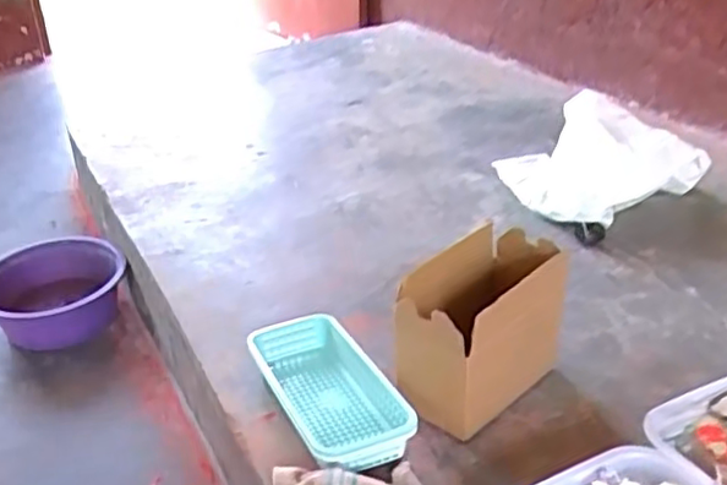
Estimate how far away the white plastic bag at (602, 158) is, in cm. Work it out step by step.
Edges: (492, 166), (710, 159)
Real size ≈ 38.9 cm
Size in pixels = √((710 - 492)² + (166 - 159)²) = 218 px
Focal length ≈ 750 px
Distance = focal length × real size / size in pixels = 750 × 38.9 / 218 = 133.8 cm
